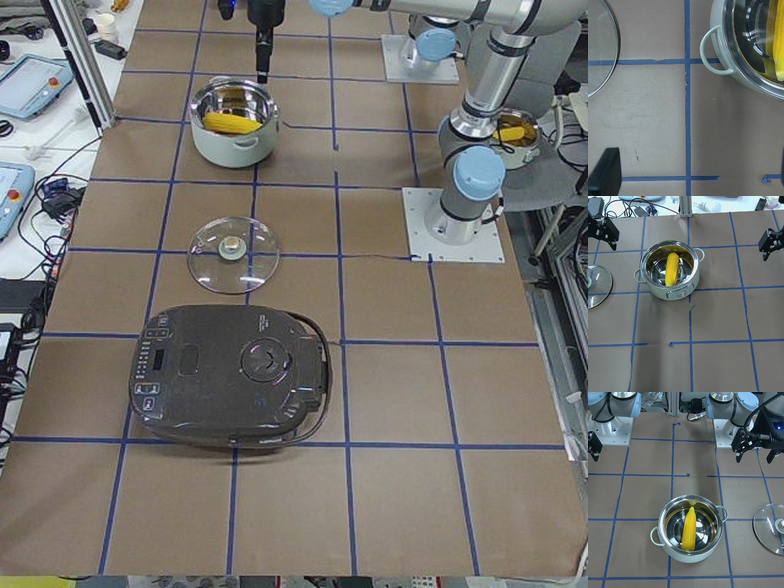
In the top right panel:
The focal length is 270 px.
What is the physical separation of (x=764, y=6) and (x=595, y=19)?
29.2cm

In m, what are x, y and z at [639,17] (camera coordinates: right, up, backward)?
(-0.082, 0.143, -0.467)

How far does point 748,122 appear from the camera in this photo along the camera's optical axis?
20.07 inches

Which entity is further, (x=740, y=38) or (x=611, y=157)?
(x=740, y=38)

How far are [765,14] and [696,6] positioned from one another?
0.118 m

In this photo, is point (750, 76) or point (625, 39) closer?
point (750, 76)

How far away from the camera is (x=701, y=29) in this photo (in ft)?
1.552

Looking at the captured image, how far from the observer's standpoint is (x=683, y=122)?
50.4 centimetres

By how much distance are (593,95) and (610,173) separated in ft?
1.302

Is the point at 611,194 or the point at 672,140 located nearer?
the point at 611,194

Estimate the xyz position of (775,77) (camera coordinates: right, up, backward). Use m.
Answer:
(0.145, 0.034, -0.437)

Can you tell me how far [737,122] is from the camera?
50.9 cm

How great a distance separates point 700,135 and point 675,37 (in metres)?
0.189

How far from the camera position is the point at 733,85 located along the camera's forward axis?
0.498 meters

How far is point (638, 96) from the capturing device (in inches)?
19.41

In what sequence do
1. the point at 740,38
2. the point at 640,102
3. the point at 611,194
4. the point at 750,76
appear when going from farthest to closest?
the point at 640,102, the point at 740,38, the point at 750,76, the point at 611,194

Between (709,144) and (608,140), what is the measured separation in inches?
7.54

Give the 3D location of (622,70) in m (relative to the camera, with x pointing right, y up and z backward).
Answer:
(-0.116, 0.051, -0.484)

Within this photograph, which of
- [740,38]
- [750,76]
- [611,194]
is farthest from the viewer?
[740,38]

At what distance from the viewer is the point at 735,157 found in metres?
0.519

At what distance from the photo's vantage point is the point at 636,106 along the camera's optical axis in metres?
0.496

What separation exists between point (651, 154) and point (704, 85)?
6.59 inches

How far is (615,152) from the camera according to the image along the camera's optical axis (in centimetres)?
13.4
